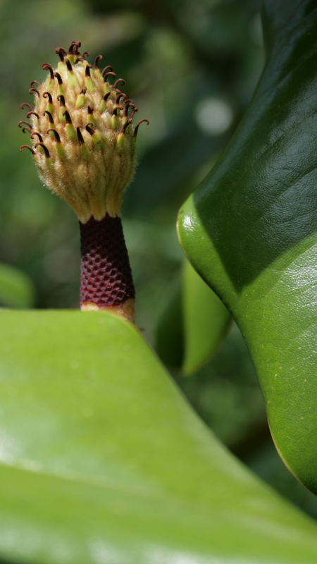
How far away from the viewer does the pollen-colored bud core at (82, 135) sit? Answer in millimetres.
190 millimetres.

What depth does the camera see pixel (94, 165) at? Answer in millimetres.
194 millimetres.

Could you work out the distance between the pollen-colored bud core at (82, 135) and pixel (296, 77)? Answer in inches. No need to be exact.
2 inches.

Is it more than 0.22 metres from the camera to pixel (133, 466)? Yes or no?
No.

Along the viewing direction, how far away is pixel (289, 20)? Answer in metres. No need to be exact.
0.21 metres.

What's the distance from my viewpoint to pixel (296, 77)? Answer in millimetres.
199 millimetres.

